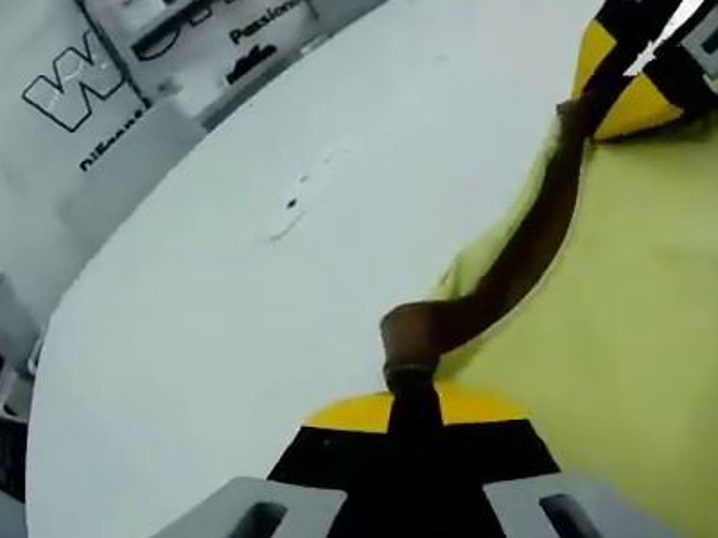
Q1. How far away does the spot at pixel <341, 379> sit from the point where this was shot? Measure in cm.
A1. about 16.0 cm

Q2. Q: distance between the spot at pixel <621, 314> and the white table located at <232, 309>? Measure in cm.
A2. about 21.9 cm

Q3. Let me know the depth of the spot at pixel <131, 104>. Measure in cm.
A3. about 188.6 cm

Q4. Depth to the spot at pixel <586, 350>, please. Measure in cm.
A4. about 10.5 cm

